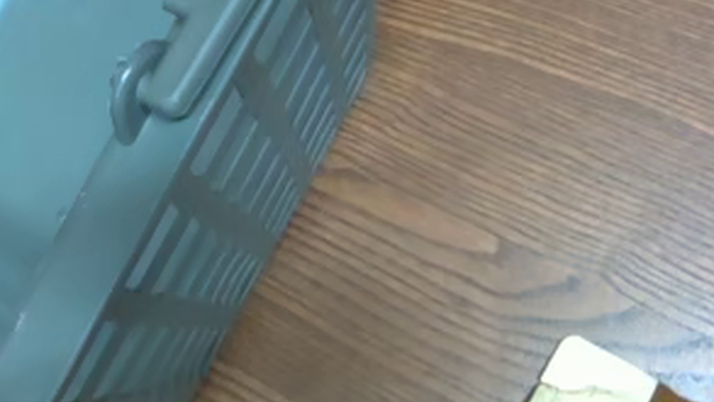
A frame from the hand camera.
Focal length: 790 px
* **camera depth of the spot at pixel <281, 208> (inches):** 13.5
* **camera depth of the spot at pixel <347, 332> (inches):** 16.0
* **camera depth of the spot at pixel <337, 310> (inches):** 16.1
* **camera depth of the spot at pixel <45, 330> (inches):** 5.7
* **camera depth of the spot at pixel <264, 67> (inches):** 8.3
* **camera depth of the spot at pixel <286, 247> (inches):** 16.5
